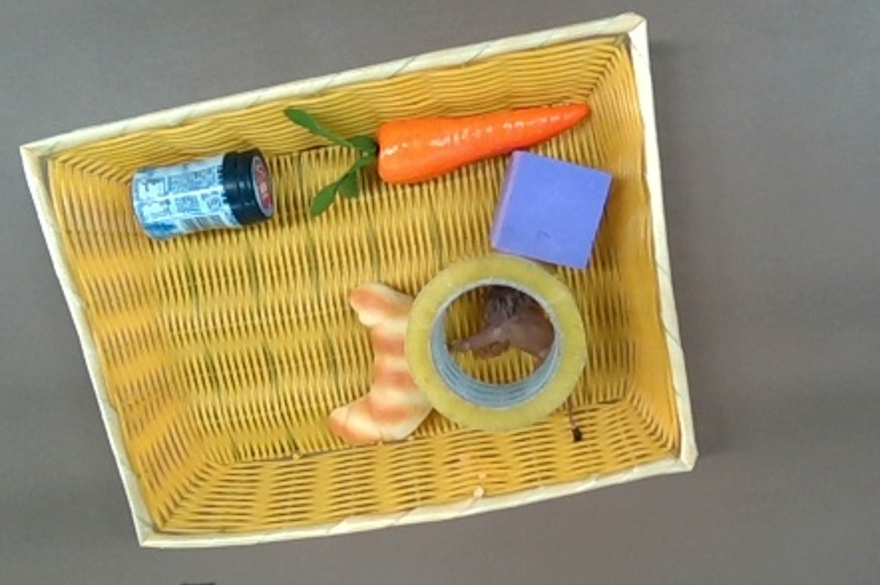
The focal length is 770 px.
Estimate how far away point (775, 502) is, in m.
0.57
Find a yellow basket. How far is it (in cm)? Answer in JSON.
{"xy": [223, 339], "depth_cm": 55.8}
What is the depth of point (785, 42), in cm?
51.2
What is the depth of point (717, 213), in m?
0.53
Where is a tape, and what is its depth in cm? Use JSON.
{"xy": [484, 404], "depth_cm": 49.0}
